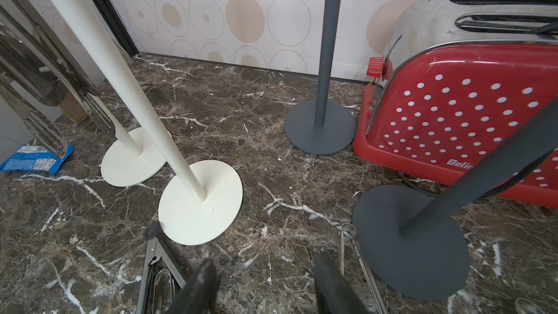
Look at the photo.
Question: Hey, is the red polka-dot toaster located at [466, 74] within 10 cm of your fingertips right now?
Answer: No

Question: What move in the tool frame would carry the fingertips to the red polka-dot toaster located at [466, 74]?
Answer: 20.1 cm right, then 5.5 cm up, then 15.7 cm forward

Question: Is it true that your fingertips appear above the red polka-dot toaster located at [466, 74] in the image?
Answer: No

